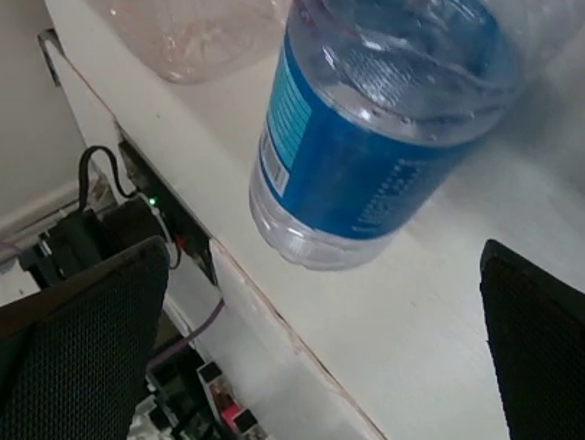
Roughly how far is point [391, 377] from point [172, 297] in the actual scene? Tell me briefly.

roughly 72.3 cm

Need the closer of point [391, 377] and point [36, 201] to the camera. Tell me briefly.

I'd say point [391, 377].

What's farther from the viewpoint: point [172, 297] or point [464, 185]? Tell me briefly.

point [172, 297]

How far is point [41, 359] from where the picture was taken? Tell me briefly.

Around 9.3 cm.

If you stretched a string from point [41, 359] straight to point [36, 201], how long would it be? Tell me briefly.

roughly 95.2 cm

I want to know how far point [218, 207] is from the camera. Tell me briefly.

Looks like 50.2 cm.

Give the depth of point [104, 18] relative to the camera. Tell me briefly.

About 49.4 cm from the camera.

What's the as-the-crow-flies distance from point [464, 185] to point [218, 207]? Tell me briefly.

My estimate is 32.0 cm.

